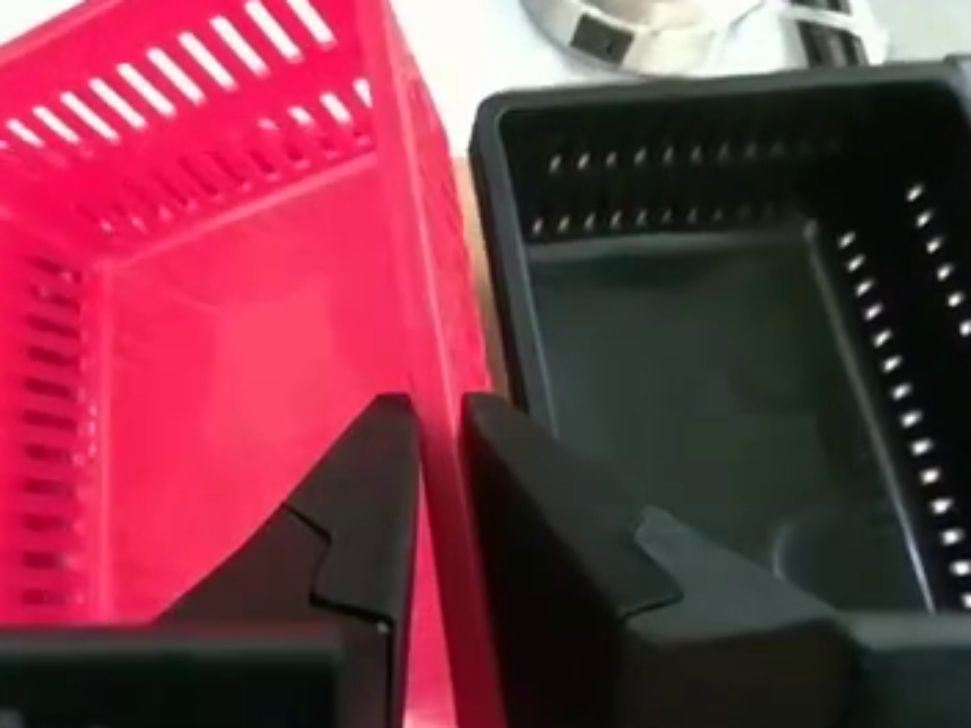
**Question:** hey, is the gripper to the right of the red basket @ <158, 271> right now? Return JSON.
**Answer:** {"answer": true}

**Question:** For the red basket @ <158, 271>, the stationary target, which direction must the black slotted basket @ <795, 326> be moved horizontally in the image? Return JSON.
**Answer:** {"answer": "left"}

